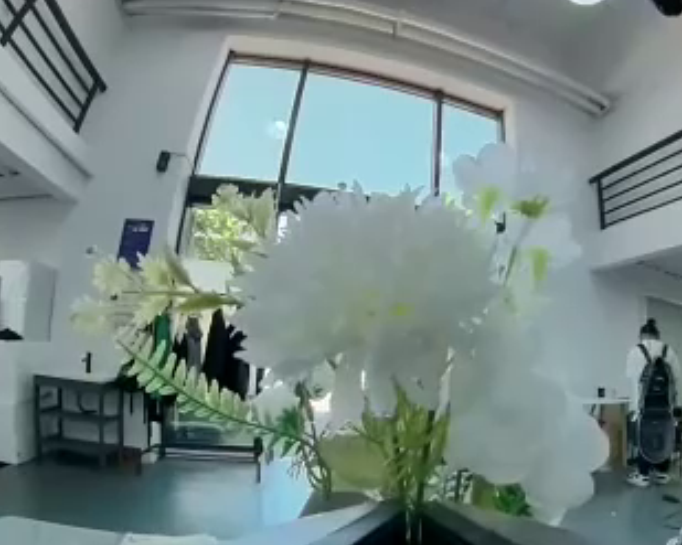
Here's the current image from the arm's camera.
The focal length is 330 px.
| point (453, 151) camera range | 4.10 m |
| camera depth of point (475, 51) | 3.77 m |
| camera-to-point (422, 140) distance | 4.08 m |
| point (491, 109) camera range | 4.33 m |
